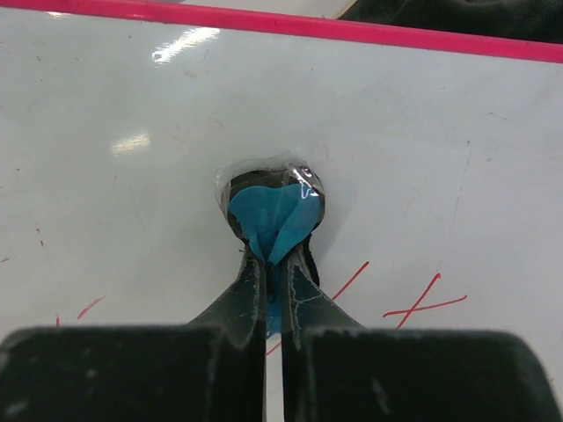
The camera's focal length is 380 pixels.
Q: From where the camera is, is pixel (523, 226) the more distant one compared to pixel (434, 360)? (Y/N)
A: Y
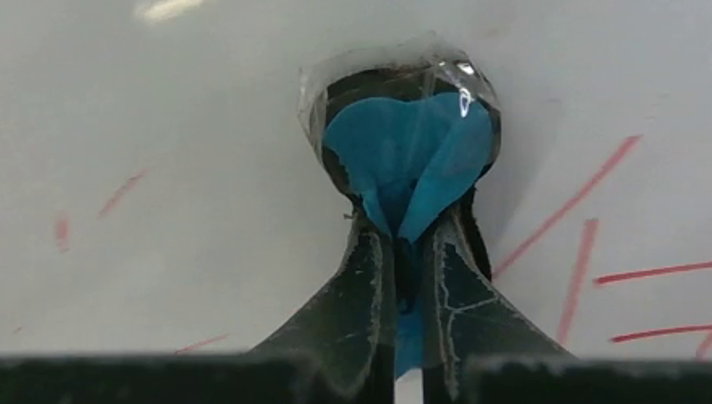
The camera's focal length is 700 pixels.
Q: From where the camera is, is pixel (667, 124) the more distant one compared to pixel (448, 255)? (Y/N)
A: Y
